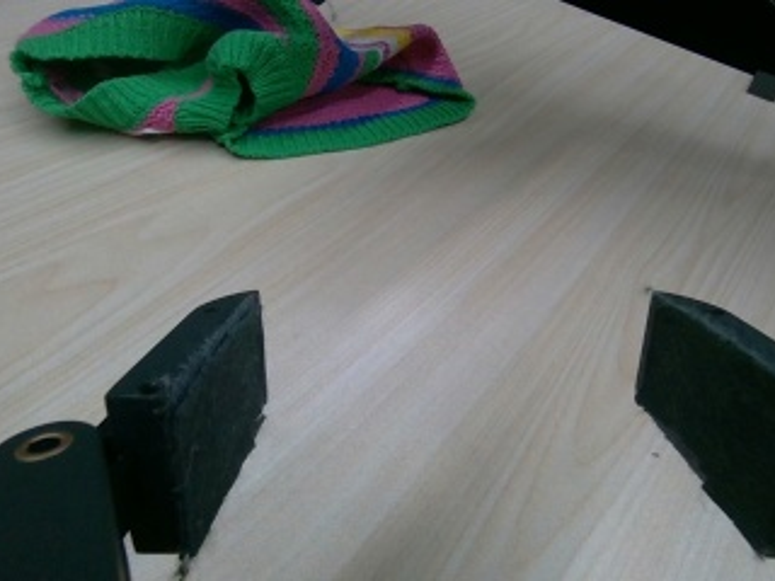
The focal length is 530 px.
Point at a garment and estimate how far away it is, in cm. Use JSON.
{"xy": [245, 73], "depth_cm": 24.1}
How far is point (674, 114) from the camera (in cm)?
34.7
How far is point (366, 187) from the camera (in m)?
0.25
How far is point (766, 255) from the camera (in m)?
0.26
